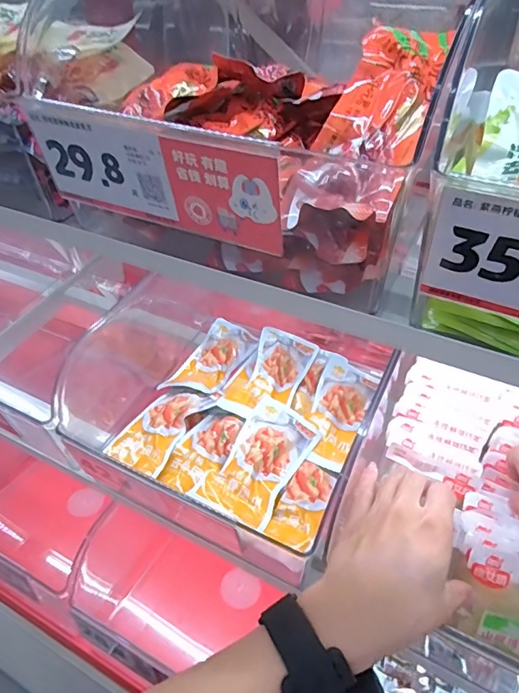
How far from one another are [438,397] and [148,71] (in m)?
0.367

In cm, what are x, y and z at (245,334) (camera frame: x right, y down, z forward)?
(-1.8, -1.5, 59.9)

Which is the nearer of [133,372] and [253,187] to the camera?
[253,187]

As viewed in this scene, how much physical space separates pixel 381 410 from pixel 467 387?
3.01 inches

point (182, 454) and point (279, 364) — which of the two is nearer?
point (182, 454)

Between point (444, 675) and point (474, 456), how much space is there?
0.826 feet

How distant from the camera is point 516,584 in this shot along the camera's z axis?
1.069 feet

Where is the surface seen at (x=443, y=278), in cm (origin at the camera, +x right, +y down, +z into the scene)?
(8.9, -3.3, 23.2)

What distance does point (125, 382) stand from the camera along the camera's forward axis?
1.742ft

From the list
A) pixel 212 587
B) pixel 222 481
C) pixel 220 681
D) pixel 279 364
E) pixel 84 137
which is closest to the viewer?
pixel 220 681

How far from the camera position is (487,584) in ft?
1.079

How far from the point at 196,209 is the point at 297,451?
26.8 centimetres

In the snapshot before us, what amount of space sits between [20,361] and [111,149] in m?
0.473

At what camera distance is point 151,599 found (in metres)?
0.567

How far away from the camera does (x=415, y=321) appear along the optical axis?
0.894 ft

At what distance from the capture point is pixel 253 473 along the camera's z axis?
1.417 feet

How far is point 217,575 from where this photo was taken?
0.609 metres

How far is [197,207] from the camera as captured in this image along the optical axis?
277mm

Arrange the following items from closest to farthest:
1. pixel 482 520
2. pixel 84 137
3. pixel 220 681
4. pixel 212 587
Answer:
1. pixel 220 681
2. pixel 84 137
3. pixel 482 520
4. pixel 212 587

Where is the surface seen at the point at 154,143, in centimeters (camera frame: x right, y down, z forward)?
(-5.7, -11.0, 25.8)

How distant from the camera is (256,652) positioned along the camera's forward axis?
0.256 m

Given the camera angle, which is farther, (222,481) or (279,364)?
(279,364)

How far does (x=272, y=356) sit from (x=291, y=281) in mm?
241
